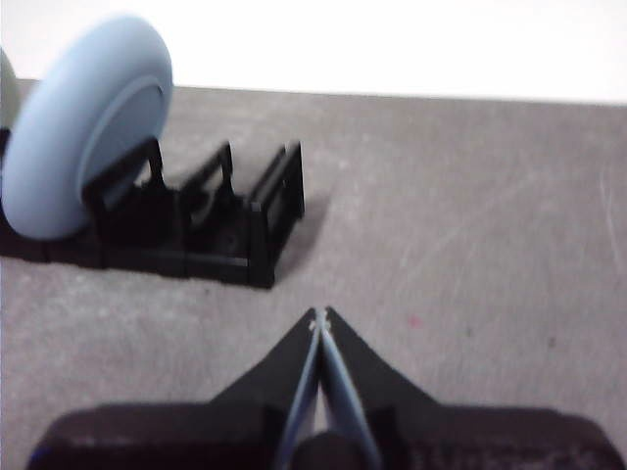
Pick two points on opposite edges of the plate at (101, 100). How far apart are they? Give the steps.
Physical size ≈ 17.3 cm
Edge pixels: (8, 220), (159, 36)
Size in pixels = √((159 − 8)² + (220 − 36)²) = 238 px
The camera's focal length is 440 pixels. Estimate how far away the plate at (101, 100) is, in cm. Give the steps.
Distance from the camera = focal length × physical size ÷ size in pixels = 440 × 17.3 ÷ 238 = 32.0 cm
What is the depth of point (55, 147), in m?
0.284
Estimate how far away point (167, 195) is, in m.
0.442
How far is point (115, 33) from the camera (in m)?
0.296
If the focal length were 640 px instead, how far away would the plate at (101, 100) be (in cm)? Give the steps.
Distance from the camera = focal length × physical size ÷ size in pixels = 640 × 17.3 ÷ 238 = 46.5 cm
